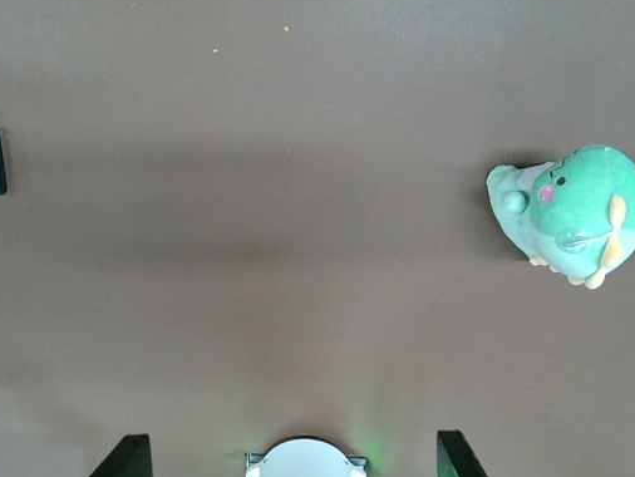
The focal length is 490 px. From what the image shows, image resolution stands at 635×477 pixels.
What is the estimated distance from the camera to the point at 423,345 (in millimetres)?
670

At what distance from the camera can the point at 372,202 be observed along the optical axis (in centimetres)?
60.6

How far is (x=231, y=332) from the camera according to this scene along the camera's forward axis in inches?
26.50

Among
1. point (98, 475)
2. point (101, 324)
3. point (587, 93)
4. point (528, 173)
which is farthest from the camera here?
point (101, 324)

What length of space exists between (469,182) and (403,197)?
0.270ft

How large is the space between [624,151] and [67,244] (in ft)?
2.315

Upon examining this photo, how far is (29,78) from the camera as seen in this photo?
57.3 centimetres

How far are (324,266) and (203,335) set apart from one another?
0.199m

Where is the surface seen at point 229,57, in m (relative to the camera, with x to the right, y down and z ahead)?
(-0.099, -0.204, 0.558)

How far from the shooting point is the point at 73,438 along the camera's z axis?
29.35 inches

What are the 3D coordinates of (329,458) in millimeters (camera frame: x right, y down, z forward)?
(18, 328, 704)

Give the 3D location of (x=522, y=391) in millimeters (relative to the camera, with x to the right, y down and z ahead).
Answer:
(299, 223, 689)

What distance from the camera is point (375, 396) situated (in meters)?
0.700

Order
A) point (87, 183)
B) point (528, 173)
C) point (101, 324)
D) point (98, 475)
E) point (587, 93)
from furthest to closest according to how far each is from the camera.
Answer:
point (101, 324), point (87, 183), point (587, 93), point (528, 173), point (98, 475)

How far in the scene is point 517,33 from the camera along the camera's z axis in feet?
1.768

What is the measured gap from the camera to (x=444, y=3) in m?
0.532

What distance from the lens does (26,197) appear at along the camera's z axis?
2.033 feet

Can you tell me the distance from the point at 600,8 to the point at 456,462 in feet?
1.885

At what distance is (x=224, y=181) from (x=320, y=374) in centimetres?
30.4

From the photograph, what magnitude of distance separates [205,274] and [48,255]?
0.209 meters

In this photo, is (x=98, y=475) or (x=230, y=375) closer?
(x=98, y=475)

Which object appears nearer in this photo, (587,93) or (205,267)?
(587,93)
